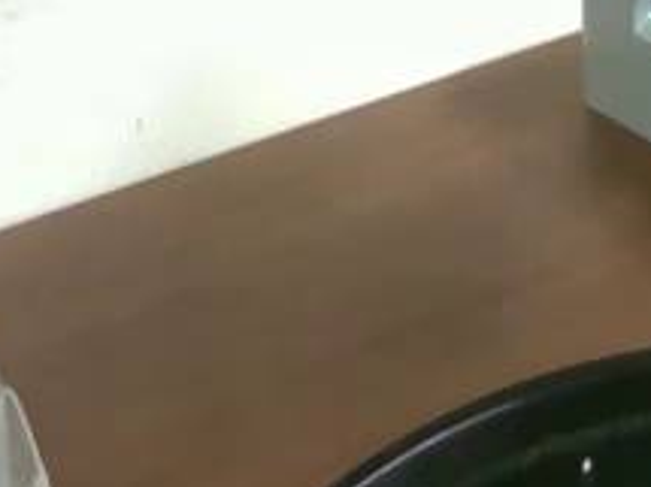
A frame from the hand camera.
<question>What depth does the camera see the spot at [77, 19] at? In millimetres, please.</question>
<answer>612 mm or so.</answer>
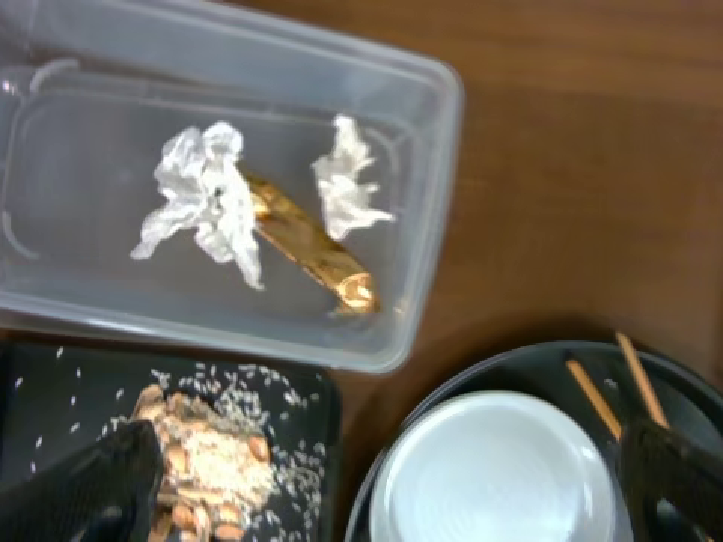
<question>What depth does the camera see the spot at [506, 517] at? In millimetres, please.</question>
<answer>379 mm or so.</answer>
